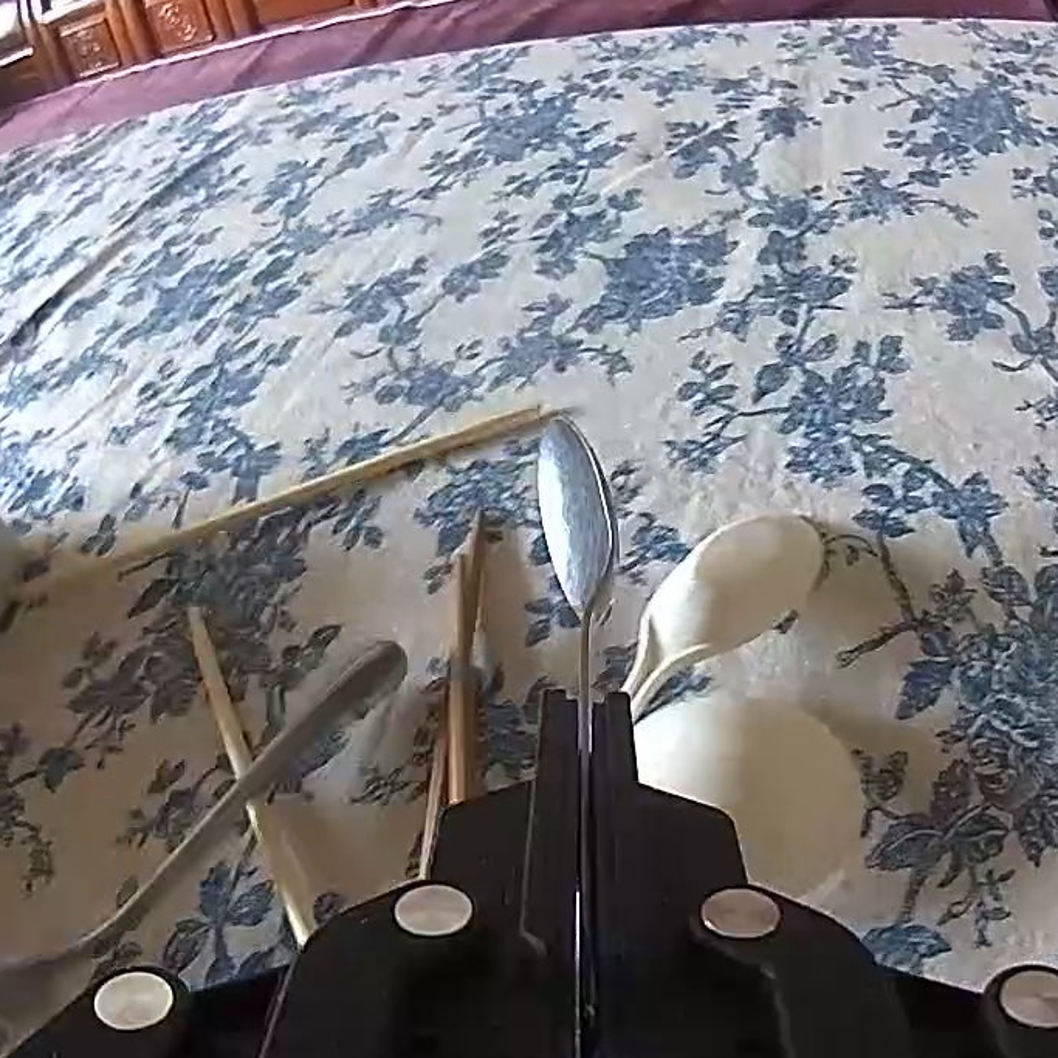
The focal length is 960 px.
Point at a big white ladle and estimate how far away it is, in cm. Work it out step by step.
Pixel: (745, 578)
Opposite edges: (684, 560), (739, 646)
Apparent size = sqrt((739 - 684)**2 + (646 - 560)**2) = 102 px
Actual size ~ 2.4 cm
Depth = focal length * actual size / apparent size = 960 * 2.4 / 102 = 22.6 cm
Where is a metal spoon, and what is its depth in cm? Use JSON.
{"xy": [573, 501], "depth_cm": 16.5}
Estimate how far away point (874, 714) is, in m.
0.208
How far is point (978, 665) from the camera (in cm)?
21.0
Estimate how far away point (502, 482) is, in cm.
28.7
